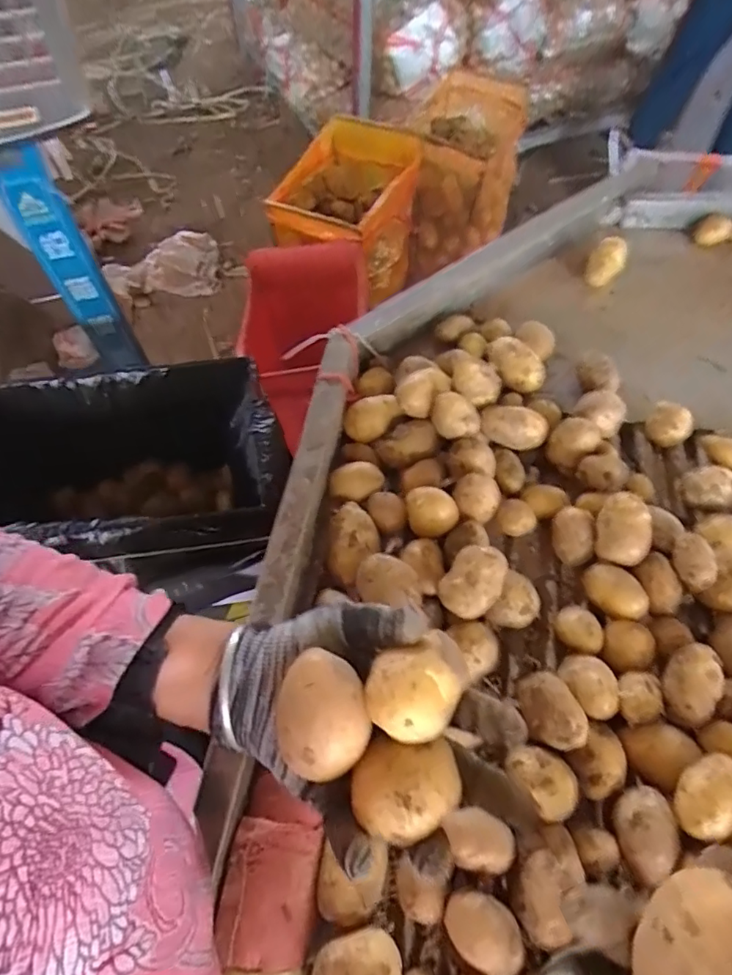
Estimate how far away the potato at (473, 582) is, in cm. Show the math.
Endpoints: (496, 547), (454, 615)
True span ≈ 6.1 cm
Span in the image = sqrt((496 - 454)^2 + (615 - 547)^2) = 80 px
Focal length ≈ 540 px
Depth = focal length * true span / span in the image = 540 * 6.1 / 80 = 41.2 cm
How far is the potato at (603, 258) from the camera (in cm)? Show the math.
Endpoints: (625, 240), (586, 283)
True span ≈ 7.3 cm
Span in the image = sqrt((625 - 586)^2 + (283 - 240)^2) = 58 px
Depth = focal length * true span / span in the image = 540 * 7.3 / 58 = 68.0 cm
